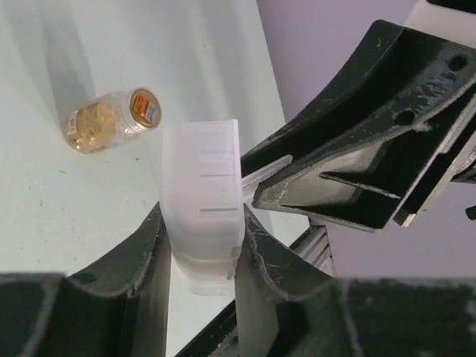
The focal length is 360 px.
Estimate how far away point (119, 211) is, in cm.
39.8
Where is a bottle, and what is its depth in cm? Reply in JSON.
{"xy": [101, 126], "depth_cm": 33.0}
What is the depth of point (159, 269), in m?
0.095
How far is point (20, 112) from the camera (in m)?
0.326
